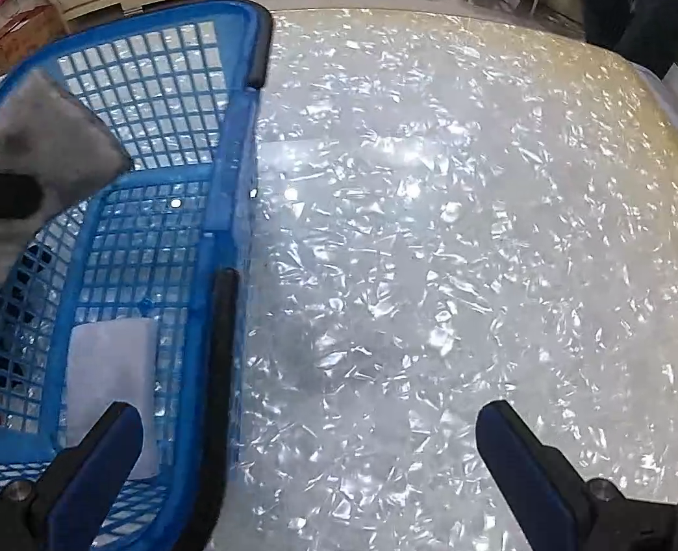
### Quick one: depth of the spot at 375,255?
26.3cm.

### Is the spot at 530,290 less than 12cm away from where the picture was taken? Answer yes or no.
No.

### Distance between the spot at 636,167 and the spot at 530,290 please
22.6cm.

